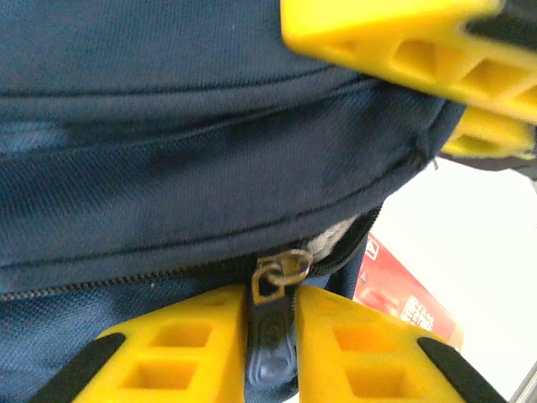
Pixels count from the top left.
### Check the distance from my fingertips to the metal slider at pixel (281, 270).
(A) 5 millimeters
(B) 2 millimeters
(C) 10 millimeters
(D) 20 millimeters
D

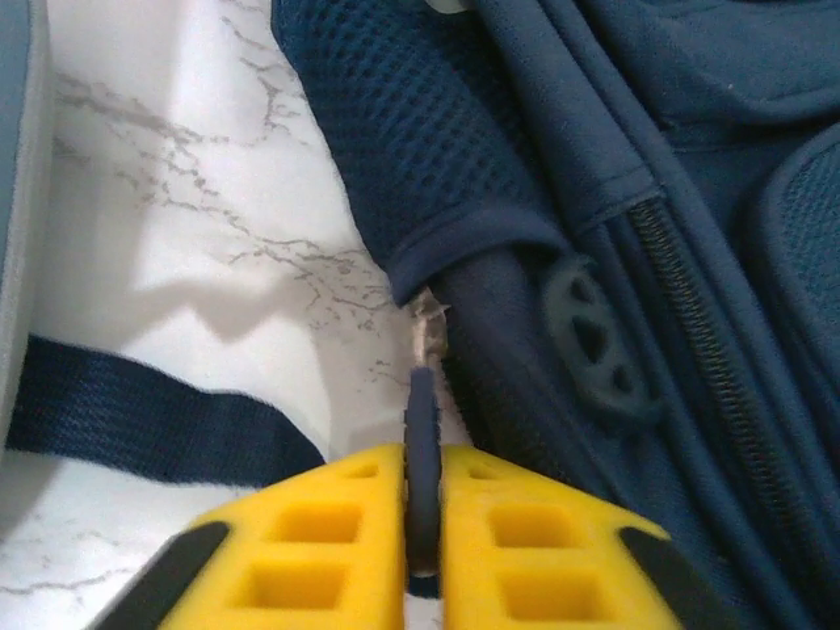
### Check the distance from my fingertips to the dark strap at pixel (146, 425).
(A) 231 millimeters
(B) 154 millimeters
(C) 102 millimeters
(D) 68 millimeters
D

